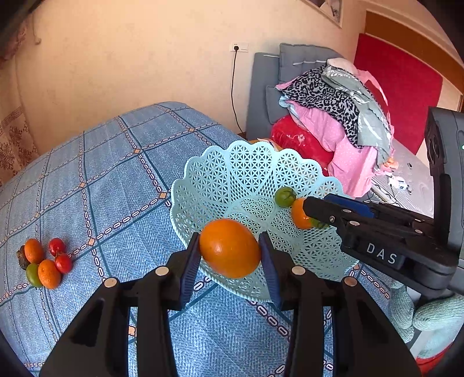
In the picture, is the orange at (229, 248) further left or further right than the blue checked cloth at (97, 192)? right
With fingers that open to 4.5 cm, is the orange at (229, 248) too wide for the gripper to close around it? no
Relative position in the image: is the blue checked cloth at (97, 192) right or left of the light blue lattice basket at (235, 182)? left
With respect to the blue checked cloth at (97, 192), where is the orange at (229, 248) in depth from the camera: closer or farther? closer
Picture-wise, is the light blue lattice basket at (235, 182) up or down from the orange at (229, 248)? up
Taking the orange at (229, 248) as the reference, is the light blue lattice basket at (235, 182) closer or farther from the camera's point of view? farther
